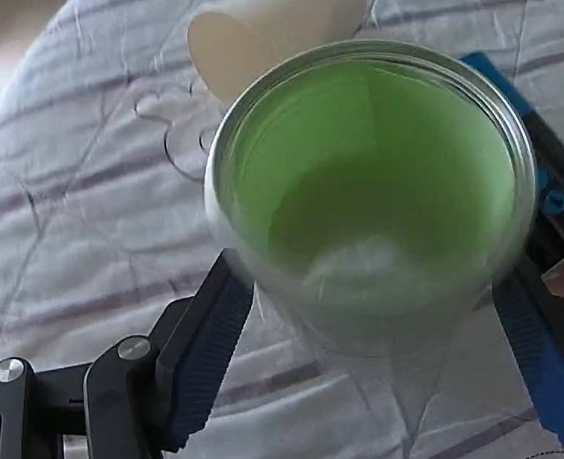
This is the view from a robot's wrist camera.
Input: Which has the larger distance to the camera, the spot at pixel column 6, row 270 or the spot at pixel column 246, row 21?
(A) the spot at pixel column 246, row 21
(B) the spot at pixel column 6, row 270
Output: B
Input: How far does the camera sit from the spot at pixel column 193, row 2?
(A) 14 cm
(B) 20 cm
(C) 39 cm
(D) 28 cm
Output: D
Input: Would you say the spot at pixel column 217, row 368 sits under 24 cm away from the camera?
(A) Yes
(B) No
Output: A
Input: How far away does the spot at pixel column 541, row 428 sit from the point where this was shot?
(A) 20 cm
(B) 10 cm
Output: A
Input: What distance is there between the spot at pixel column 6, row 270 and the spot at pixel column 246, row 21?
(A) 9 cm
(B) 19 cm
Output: B
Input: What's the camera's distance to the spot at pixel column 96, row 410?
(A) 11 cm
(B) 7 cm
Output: B
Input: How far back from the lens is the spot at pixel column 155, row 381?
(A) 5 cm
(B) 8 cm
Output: B
